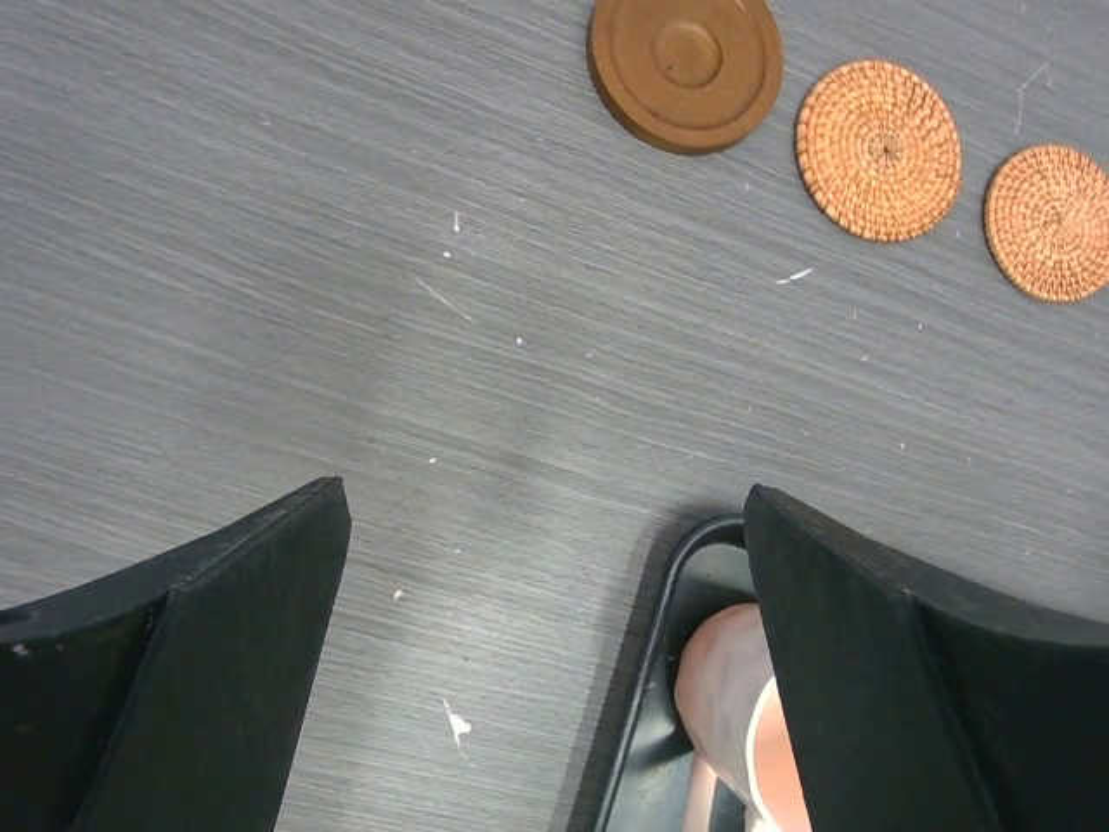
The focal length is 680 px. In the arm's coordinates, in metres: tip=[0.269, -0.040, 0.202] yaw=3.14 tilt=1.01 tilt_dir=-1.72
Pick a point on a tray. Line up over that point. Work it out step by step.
Tray: at (706, 581)
Spot straight below the gripper: (461, 496)
Gap right in the picture: about 0.127 m
Gap up in the picture: about -0.042 m
Picture right, in the arm's axes = (cos(yaw), sin(yaw)) = (cos(3.14), sin(3.14)) = (-1.000, 0.002)
Picture up, in the arm's axes = (-sin(yaw), cos(yaw)) = (-0.002, -1.000)
Move = gap right * picture right + gap up * picture up = 0.127 * (-1.000, 0.002) + (-0.042) * (-0.002, -1.000) = (-0.127, 0.042) m
Goal = tip + move = (0.269, -0.040) + (-0.127, 0.042) = (0.142, 0.002) m
Distance to move = sqrt((-0.127)^2 + 0.042^2) = 0.134 m
Lined up to begin with (within 0.02 m)? 0.134 >= 0.02, so no
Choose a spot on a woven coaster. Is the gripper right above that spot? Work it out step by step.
Woven coaster: at (879, 160)
Spot straight below the gripper: (461, 496)
Gap right in the picture: about 0.231 m
Gap up in the picture: about 0.193 m
Picture right, in the arm's axes = (cos(yaw), sin(yaw)) = (cos(3.14), sin(3.14)) = (-1.000, 0.002)
Picture up, in the arm's axes = (-sin(yaw), cos(yaw)) = (-0.002, -1.000)
Move = gap right * picture right + gap up * picture up = 0.231 * (-1.000, 0.002) + 0.193 * (-0.002, -1.000) = (-0.231, -0.193) m
Goal = tip + move = (0.269, -0.040) + (-0.231, -0.193) = (0.038, -0.233) m
Distance to move = sqrt((-0.231)^2 + (-0.193)^2) = 0.301 m
Lined up (within 0.02 m)? 0.301 >= 0.02, so no
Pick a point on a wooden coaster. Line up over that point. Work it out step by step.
Wooden coaster: at (687, 70)
Spot straight below the gripper: (461, 496)
Gap right in the picture: about 0.114 m
Gap up in the picture: about 0.230 m
Picture right, in the arm's axes = (cos(yaw), sin(yaw)) = (cos(3.14), sin(3.14)) = (-1.000, 0.002)
Picture up, in the arm's axes = (-sin(yaw), cos(yaw)) = (-0.002, -1.000)
Move = gap right * picture right + gap up * picture up = 0.114 * (-1.000, 0.002) + 0.230 * (-0.002, -1.000) = (-0.114, -0.230) m
Goal = tip + move = (0.269, -0.040) + (-0.114, -0.230) = (0.155, -0.270) m
Distance to move = sqrt((-0.114)^2 + (-0.230)^2) = 0.257 m
Lined up to begin with (within 0.02 m)? 0.257 >= 0.02, so no
